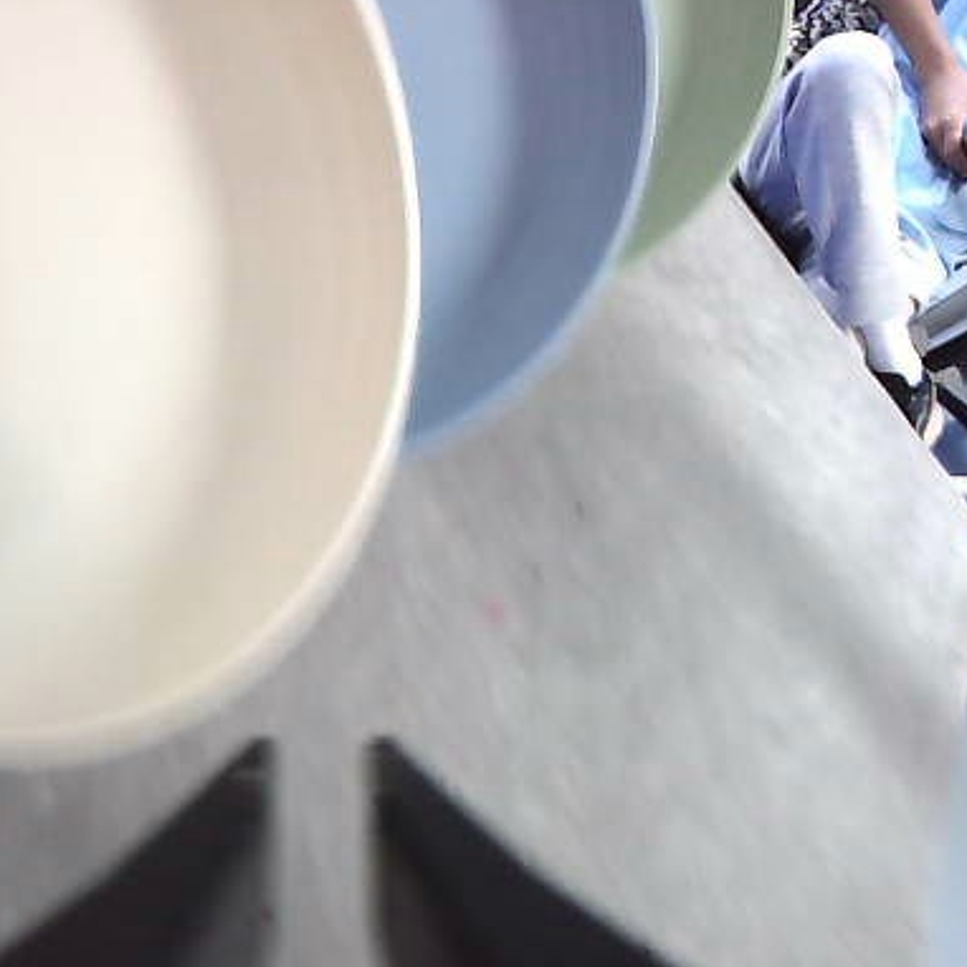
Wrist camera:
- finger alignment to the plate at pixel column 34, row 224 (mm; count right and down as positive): (-61, -49)
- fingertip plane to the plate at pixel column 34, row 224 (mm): 143
